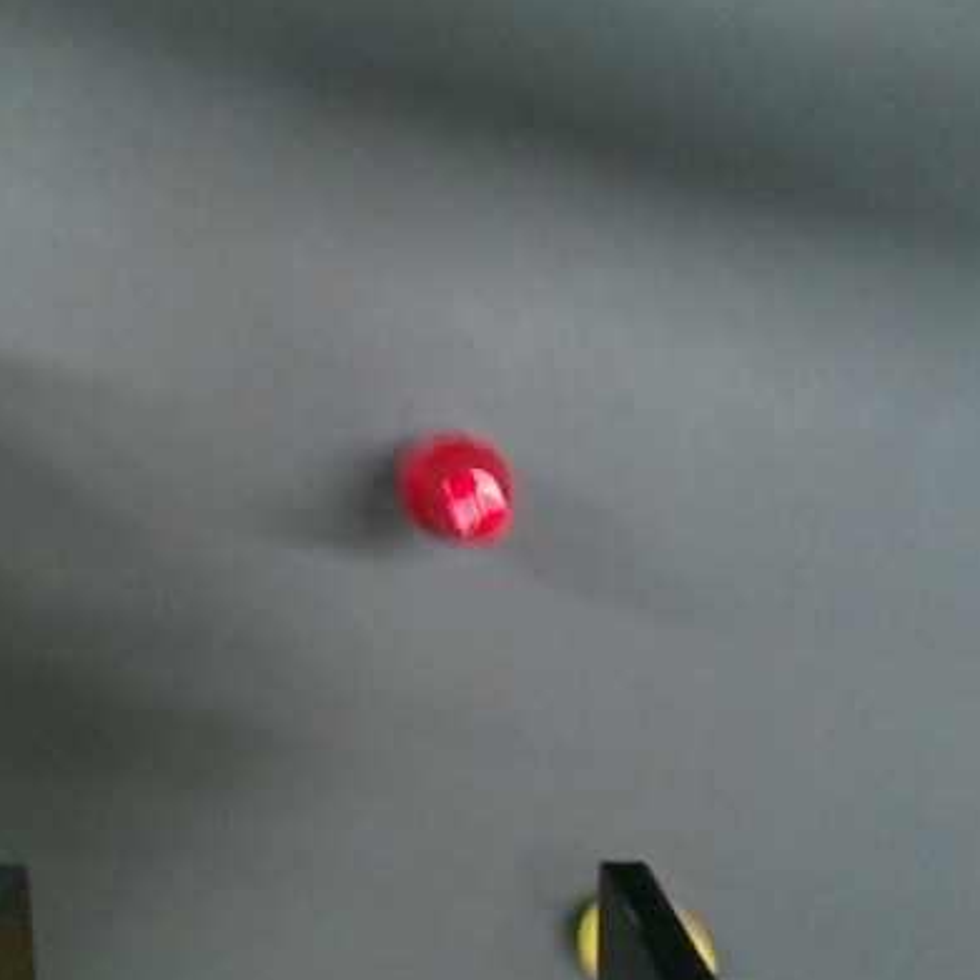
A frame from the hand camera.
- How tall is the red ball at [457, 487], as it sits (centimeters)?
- 19 centimetres
